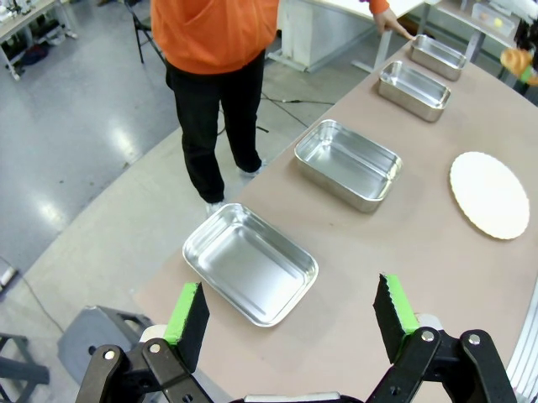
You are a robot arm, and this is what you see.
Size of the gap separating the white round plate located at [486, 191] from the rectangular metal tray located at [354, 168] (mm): 130
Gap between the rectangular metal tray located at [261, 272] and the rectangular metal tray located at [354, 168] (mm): 125
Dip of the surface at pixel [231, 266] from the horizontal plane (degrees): 0
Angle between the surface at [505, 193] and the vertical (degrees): 86
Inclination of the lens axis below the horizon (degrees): 58
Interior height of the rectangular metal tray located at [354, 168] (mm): 48
